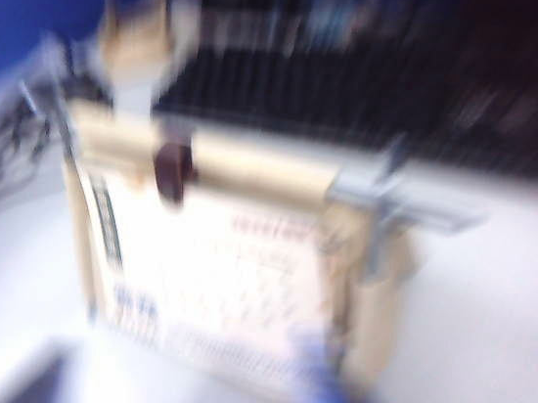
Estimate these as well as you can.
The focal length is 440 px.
**Question:** fingertips to the page located at (225, 286) under 70 millimetres? Reply YES or NO.
**Answer:** NO

